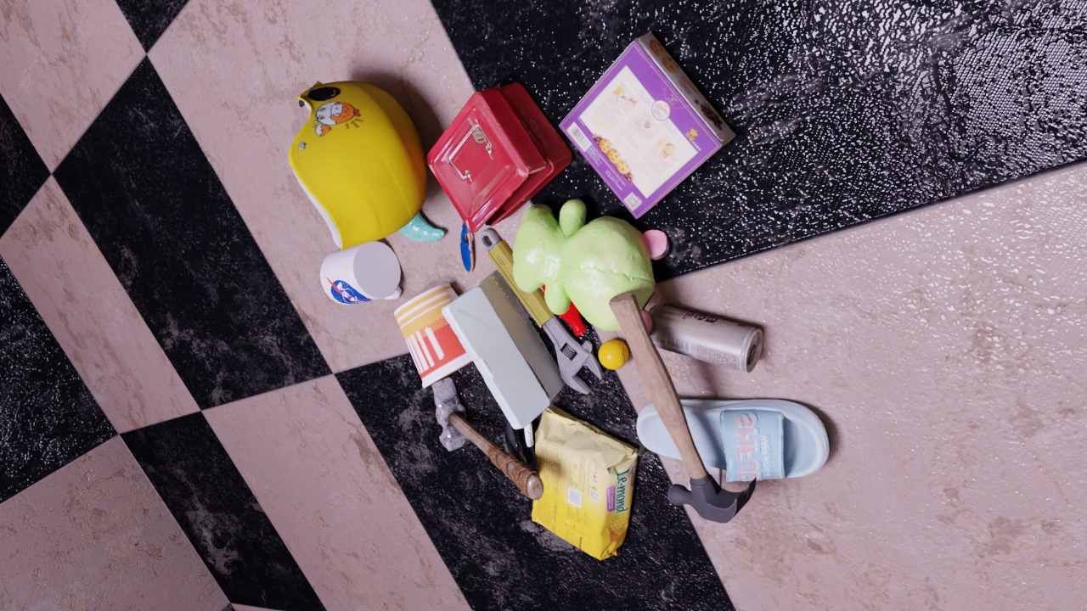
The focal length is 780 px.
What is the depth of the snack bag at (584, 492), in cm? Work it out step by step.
Edge pixels: (550, 406), (604, 559)
True span ≈ 24.8 cm
Span in pixels = √((604 − 550)² + (559 − 406)²) = 162 px
Distance from the camera = focal length × true span / span in pixels = 780 × 24.8 / 162 = 119.4 cm
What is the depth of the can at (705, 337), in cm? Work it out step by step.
Edge pixels: (650, 316), (763, 346)
True span ≈ 13.9 cm
Span in pixels = √((763 − 650)² + (346 − 316)²) = 117 px
Distance from the camera = focal length × true span / span in pixels = 780 × 13.9 / 117 = 92.7 cm
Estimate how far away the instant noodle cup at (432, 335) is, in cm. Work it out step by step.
Edge pixels: (421, 293), (453, 373)
True span ≈ 13.0 cm
Span in pixels = √((453 − 421)² + (373 − 293)²) = 86 px
Distance from the camera = focal length × true span / span in pixels = 780 × 13.0 / 86 = 117.9 cm
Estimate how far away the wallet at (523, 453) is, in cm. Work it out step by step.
Edge pixels: (506, 422), (541, 493)
True span ≈ 12.3 cm
Span in pixels = √((541 − 506)² + (493 − 422)²) = 79 px
Distance from the camera = focal length × true span / span in pixels = 780 × 12.3 / 79 = 121.4 cm
